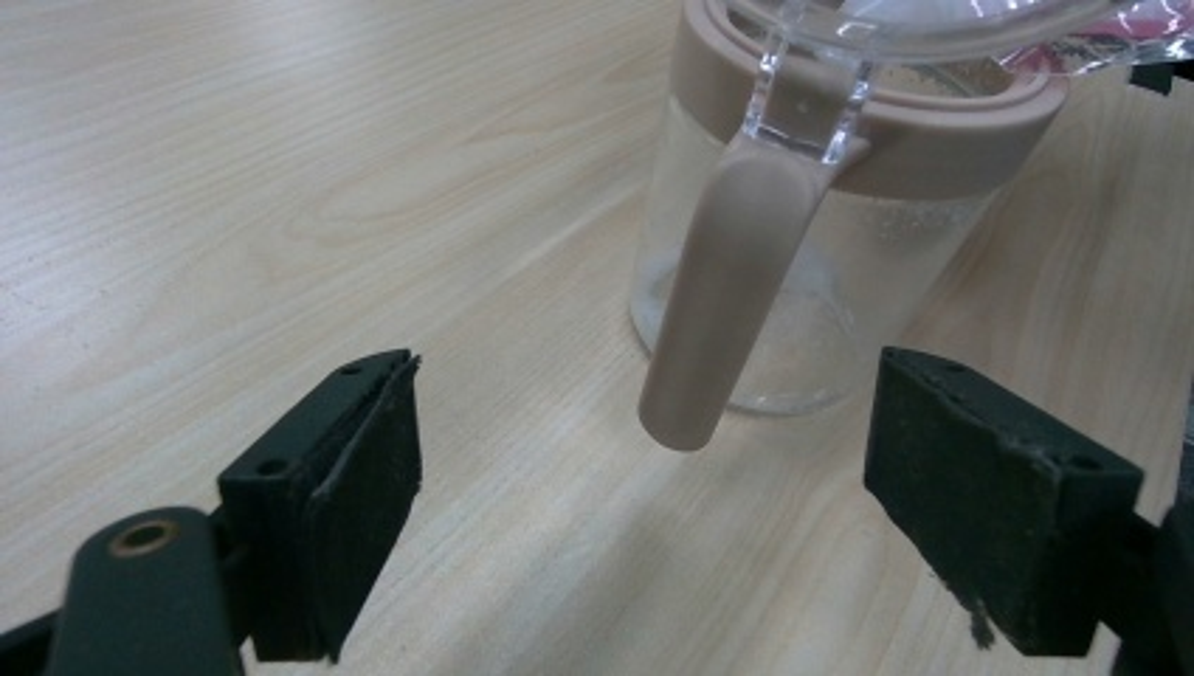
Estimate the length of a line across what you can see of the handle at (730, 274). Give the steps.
Physical span ≈ 1.7 cm
Edges: (684, 250), (774, 298)
Span in pixels = √((774 − 684)² + (298 − 250)²) = 102 px
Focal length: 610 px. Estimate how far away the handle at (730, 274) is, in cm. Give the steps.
Distance = focal length × physical span ÷ span in pixels = 610 × 1.7 ÷ 102 = 10.2 cm
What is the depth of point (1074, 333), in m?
0.212
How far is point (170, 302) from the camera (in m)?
0.179
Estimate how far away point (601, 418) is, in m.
0.168
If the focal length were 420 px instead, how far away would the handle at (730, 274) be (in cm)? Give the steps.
Distance = focal length × physical span ÷ span in pixels = 420 × 1.7 ÷ 102 = 7.0 cm
